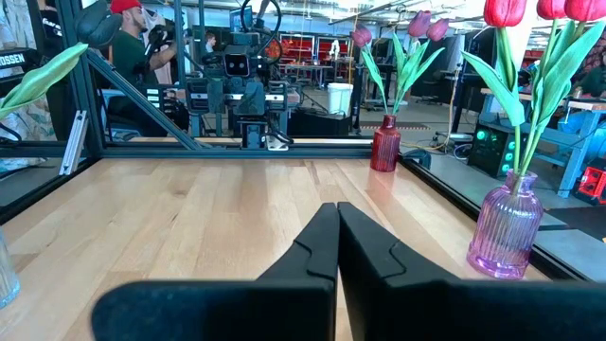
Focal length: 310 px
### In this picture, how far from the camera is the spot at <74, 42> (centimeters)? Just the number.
63.2

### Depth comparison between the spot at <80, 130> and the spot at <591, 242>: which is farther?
spot at <591, 242>

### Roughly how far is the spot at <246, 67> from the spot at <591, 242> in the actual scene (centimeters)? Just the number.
264.9

